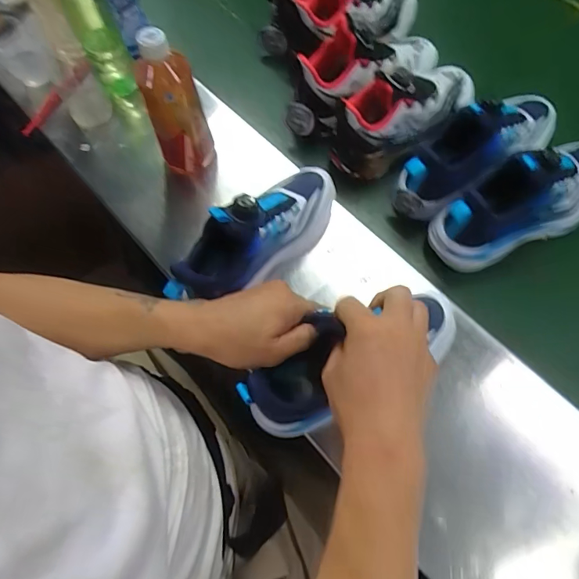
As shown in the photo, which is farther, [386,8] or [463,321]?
[386,8]

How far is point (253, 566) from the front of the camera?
438mm

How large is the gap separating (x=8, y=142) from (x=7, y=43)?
0.376m

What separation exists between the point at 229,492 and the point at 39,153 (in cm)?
92.5

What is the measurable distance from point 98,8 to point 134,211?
29.1 centimetres

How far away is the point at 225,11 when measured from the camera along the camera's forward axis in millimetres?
823

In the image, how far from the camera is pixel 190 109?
21.50 inches

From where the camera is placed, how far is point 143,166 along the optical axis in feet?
2.209

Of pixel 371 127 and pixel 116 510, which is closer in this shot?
pixel 116 510

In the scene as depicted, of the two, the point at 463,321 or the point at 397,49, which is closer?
the point at 463,321

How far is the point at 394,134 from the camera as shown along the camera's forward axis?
0.598m

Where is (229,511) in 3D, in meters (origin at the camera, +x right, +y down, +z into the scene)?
(-0.059, 0.220, 0.440)

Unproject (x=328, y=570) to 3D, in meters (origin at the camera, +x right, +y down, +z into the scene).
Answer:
(0.026, 0.186, 0.294)

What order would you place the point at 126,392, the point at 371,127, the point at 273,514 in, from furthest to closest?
the point at 371,127
the point at 273,514
the point at 126,392

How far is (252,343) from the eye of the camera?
393 mm

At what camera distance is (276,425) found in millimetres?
451

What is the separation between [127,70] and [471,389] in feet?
2.140

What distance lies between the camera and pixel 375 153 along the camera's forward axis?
611 mm

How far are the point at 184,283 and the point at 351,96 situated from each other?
353 mm

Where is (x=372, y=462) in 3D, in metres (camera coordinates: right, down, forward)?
(0.057, 0.119, 0.305)

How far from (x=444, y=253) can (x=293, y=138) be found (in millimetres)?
290

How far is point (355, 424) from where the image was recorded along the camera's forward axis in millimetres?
314

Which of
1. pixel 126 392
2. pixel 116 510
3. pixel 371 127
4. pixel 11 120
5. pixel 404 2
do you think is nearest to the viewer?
pixel 116 510
